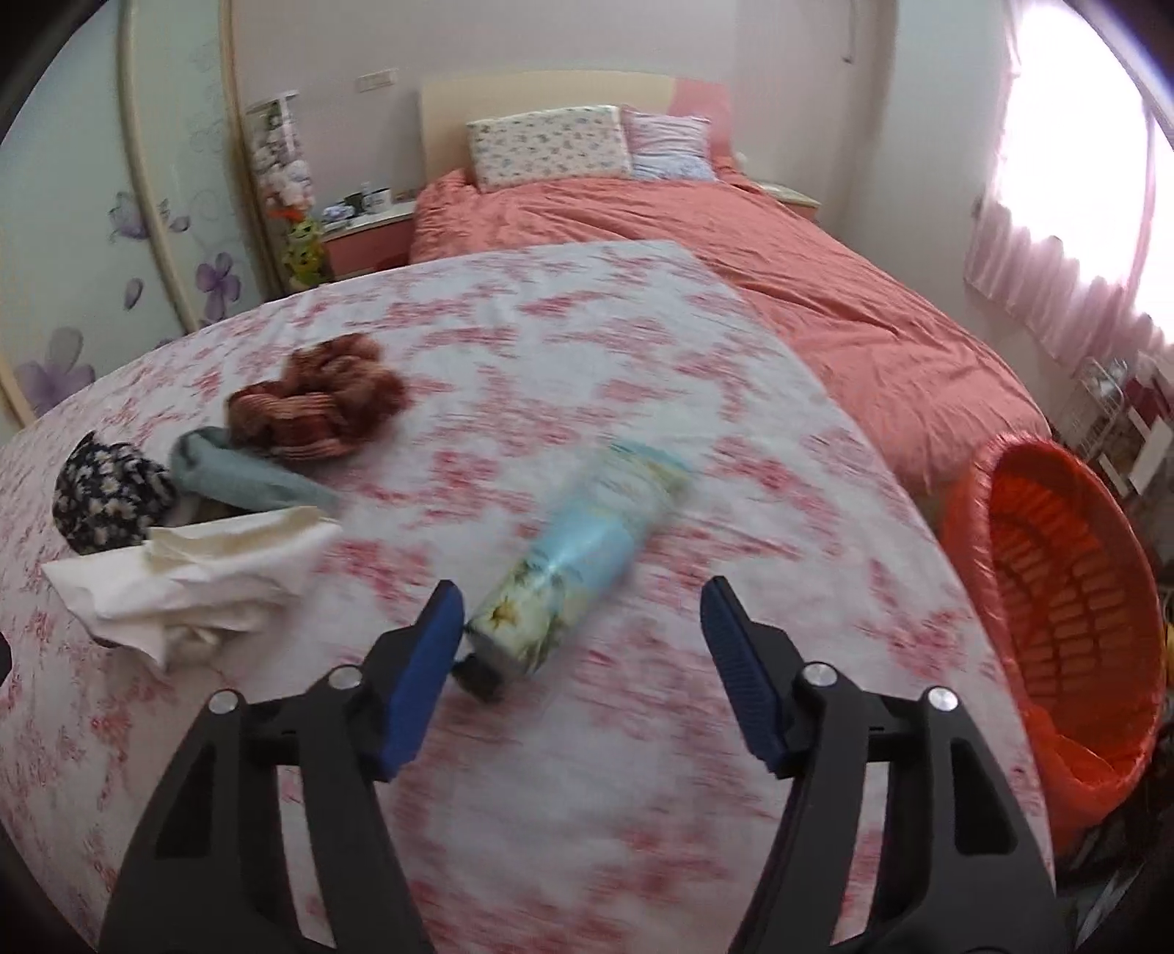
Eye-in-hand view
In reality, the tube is 0.029 m wide.
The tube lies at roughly 0.134 m from the camera.
